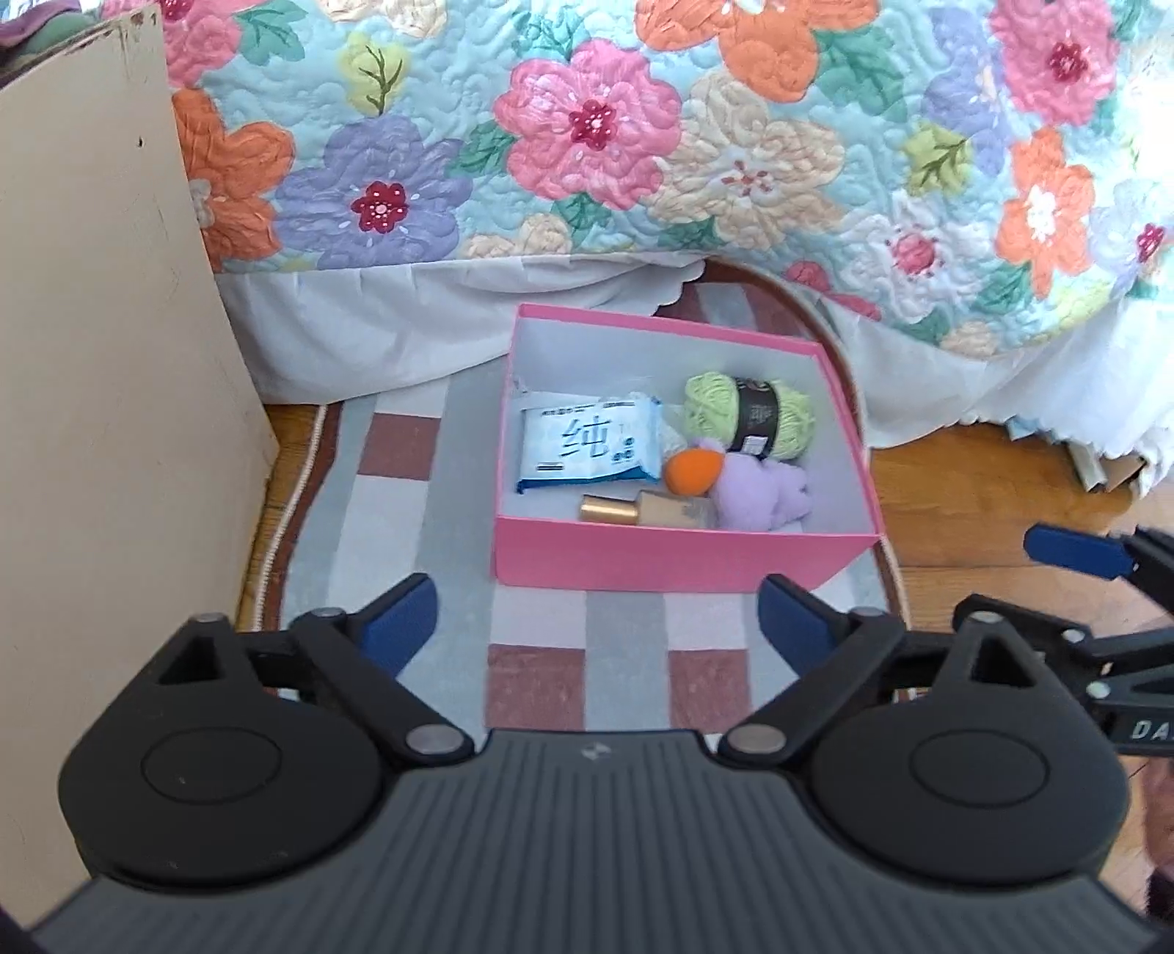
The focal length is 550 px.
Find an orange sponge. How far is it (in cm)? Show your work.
Position in the image: (694, 470)
Opposite edges: (664, 465), (717, 477)
Apparent size = √((717 − 664)² + (477 − 465)²) = 54 px
Actual size ≈ 4.6 cm
Depth = focal length × actual size ÷ apparent size = 550 × 4.6 ÷ 54 = 46.9 cm
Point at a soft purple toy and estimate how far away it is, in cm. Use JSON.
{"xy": [759, 492], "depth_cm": 45.8}
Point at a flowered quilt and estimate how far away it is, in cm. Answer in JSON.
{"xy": [660, 147], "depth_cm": 37.9}
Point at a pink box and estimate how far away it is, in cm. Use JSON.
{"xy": [686, 561], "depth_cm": 38.0}
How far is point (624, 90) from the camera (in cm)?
36.0
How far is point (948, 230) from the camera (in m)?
0.35
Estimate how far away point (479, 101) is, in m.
0.37
